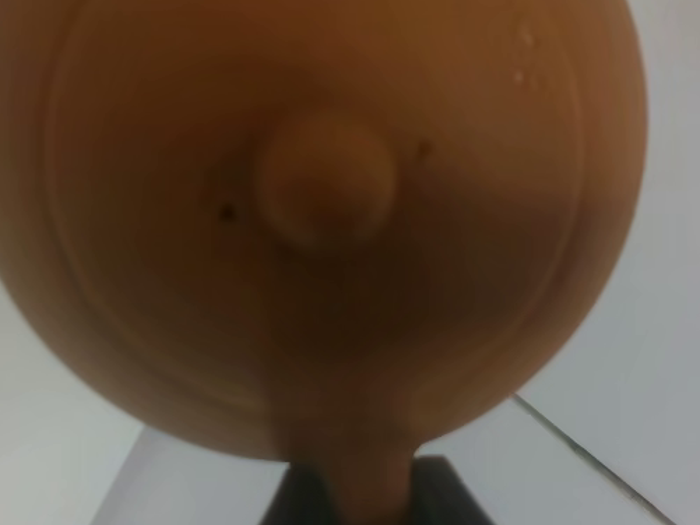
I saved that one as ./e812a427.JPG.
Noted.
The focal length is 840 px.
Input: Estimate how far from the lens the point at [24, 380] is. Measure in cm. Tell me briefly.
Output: Looks like 30.3cm.
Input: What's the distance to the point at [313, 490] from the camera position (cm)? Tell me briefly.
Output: Estimated at 10.4cm.
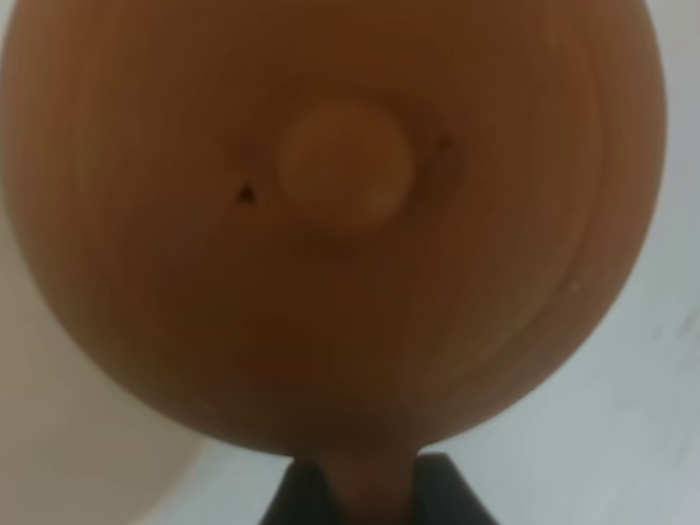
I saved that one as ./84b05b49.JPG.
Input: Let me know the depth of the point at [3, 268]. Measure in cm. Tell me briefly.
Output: Depth: 22.4cm.
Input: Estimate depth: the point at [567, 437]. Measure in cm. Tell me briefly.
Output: The point at [567, 437] sits about 28.4cm away.
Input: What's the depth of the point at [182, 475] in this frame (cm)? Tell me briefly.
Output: That's 24.7cm.
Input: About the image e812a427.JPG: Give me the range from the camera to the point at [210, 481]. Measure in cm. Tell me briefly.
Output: I'd estimate 55.9cm.
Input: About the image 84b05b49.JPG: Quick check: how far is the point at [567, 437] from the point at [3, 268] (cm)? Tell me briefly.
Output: I'd say 18.5cm.
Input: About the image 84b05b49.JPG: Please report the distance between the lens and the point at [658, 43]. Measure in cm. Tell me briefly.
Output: 26.9cm or so.
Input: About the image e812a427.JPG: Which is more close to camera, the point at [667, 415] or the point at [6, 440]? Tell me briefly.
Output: The point at [6, 440], I think.
